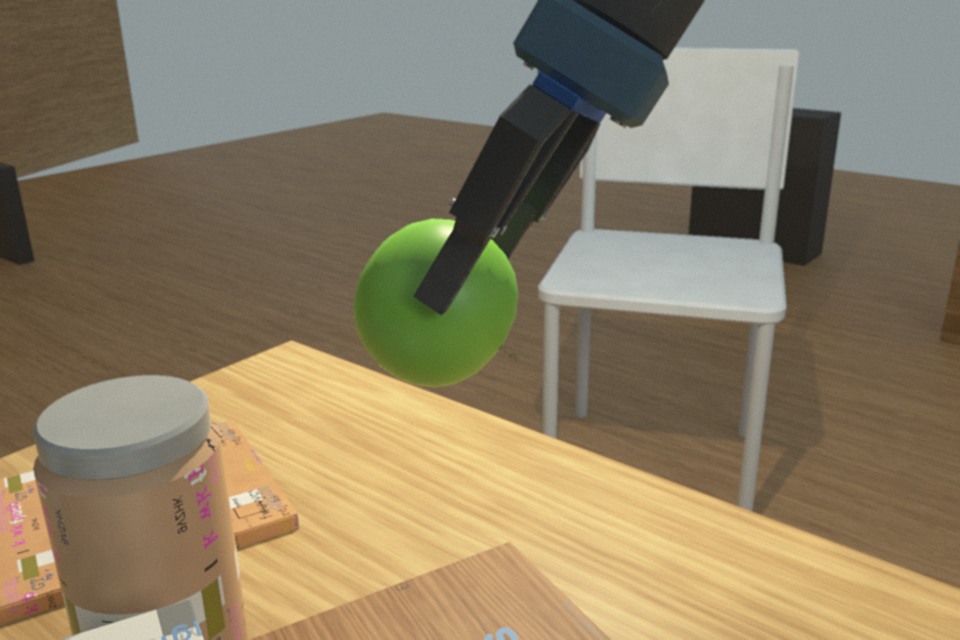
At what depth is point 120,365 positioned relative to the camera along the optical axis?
7.974 ft

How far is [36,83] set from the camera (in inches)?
183.23

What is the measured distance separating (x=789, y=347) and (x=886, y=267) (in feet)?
2.88

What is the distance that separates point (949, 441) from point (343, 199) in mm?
2824

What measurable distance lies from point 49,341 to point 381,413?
2237mm

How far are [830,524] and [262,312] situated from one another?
1785mm

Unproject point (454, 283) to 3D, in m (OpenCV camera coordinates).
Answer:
(-0.011, -0.015, 0.375)

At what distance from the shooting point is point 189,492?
0.39 metres

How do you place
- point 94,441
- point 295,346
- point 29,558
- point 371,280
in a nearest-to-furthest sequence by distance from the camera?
point 94,441 < point 371,280 < point 29,558 < point 295,346

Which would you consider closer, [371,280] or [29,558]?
[371,280]

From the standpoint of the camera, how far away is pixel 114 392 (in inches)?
16.16

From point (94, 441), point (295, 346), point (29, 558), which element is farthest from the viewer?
point (295, 346)

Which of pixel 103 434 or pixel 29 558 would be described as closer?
pixel 103 434

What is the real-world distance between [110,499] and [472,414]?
1.168 ft

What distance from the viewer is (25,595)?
1.583 ft

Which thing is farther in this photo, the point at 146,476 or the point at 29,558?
the point at 29,558

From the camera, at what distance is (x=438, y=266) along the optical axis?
37.6 centimetres

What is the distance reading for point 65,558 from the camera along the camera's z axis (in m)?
0.38

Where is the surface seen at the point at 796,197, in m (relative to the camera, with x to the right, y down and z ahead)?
(1.099, -0.425, 3.073)

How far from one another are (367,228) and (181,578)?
330.9 cm

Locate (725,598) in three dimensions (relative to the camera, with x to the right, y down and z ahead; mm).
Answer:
(136, 154, 489)

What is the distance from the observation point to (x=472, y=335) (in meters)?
0.40

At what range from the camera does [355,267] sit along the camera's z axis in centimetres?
318.4
